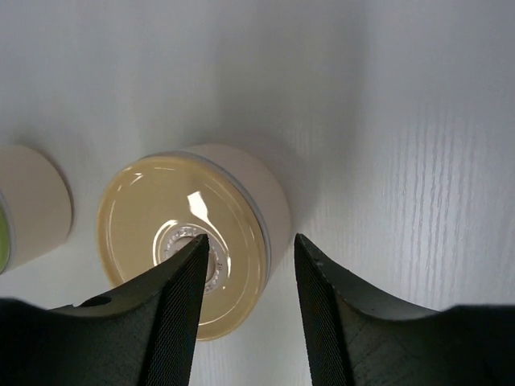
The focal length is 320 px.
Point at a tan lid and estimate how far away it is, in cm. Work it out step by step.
Position in the image: (165, 200)
Edge pixels: (106, 190), (261, 290)
Size in pixels = sqrt((261 - 106)^2 + (290 - 190)^2) = 184 px
Physical size ≈ 11.1 cm
Distance from the camera = focal length * physical size / size in pixels = 320 * 11.1 / 184 = 19.3 cm
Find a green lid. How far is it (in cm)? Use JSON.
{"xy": [4, 227], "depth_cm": 24.4}
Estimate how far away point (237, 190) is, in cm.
16.9
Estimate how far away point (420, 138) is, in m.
0.190
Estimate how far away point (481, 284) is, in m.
0.200
